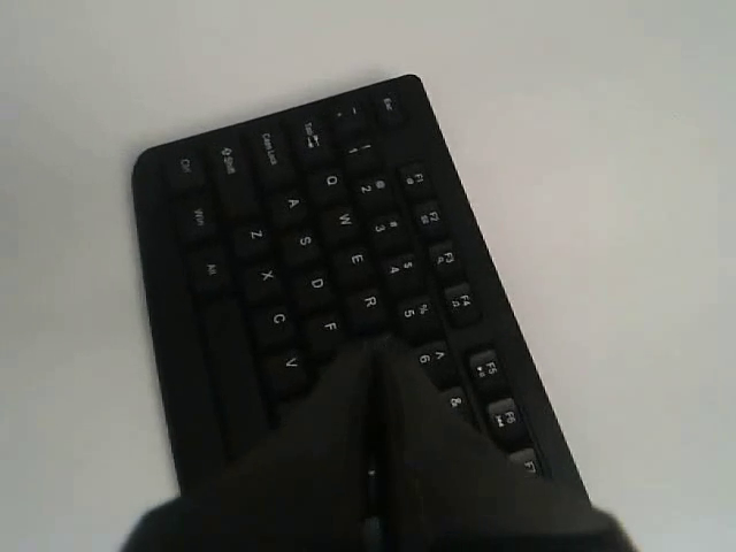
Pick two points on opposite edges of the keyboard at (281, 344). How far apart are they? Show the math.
True size ≈ 14.4 cm
Edges: (160, 379), (501, 282)
Size in the image = √((501 − 160)² + (379 − 282)²) = 355 px
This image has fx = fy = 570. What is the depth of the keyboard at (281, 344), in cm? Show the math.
Depth = focal length × true size / size in the image = 570 × 14.4 / 355 = 23.1 cm
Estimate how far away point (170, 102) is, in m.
0.278
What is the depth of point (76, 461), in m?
0.229
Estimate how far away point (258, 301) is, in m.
0.232
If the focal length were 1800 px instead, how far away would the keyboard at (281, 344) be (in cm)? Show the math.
Depth = focal length × true size / size in the image = 1800 × 14.4 / 355 = 73.0 cm
